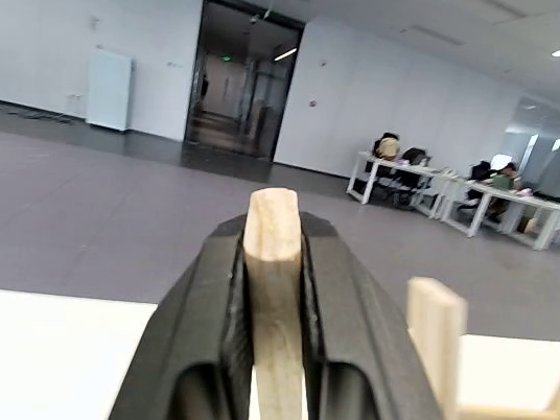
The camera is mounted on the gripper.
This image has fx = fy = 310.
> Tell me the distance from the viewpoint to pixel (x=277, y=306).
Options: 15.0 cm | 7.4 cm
7.4 cm
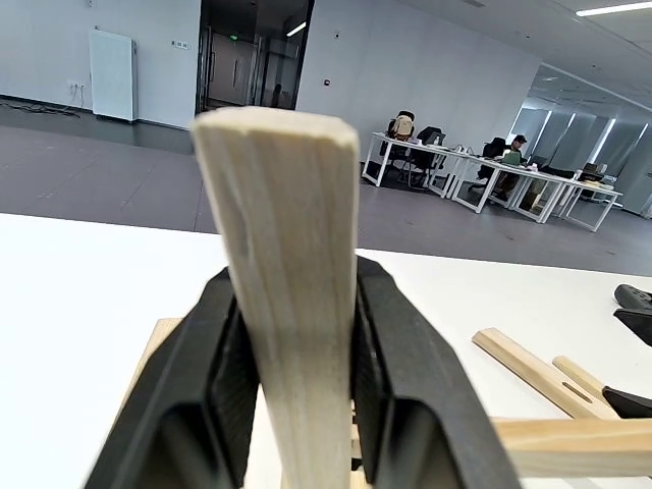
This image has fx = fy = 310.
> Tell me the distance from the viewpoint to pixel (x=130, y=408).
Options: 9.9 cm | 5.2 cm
5.2 cm
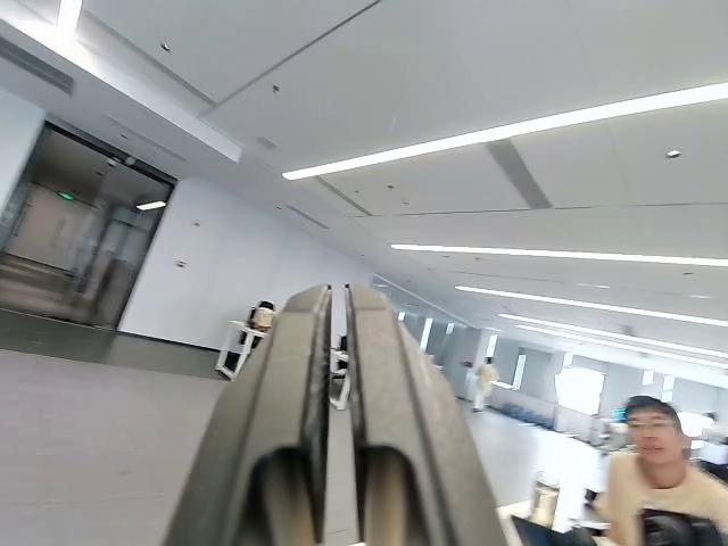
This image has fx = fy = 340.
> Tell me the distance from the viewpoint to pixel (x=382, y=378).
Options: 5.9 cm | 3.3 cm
5.9 cm
